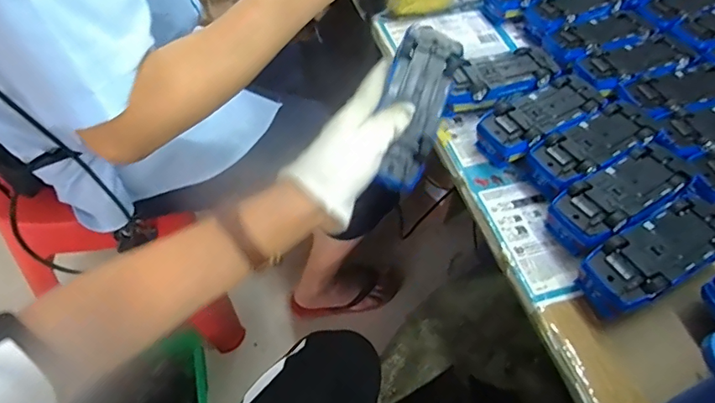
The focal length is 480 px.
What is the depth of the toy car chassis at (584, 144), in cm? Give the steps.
Edge pixels: (530, 178), (644, 112)
True size ≈ 12.4 cm
Size in the image = sqrt((644 - 530)^2 + (178 - 112)^2) = 132 px
Distance from the camera = focal length * true size / size in the image = 480 * 12.4 / 132 = 45.1 cm
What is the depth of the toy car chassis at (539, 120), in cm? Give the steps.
Edge pixels: (478, 150), (586, 82)
True size ≈ 12.6 cm
Size in the image = sqrt((586 - 478)^2 + (150 - 82)^2) = 128 px
Distance from the camera = focal length * true size / size in the image = 480 * 12.6 / 128 = 47.2 cm
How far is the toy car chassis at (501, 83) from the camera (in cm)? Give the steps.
Edge pixels: (447, 97), (561, 70)
True size ≈ 12.3 cm
Size in the image = sqrt((561 - 447)^2 + (97 - 70)^2) = 117 px
Distance from the camera = focal length * true size / size in the image = 480 * 12.3 / 117 = 50.5 cm
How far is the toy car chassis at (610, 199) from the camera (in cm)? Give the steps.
Edge pixels: (553, 236), (676, 156)
True size ≈ 12.7 cm
Size in the image = sqrt((676 - 553)^2 + (236 - 156)^2) = 147 px
Distance from the camera = focal length * true size / size in the image = 480 * 12.7 / 147 = 41.5 cm
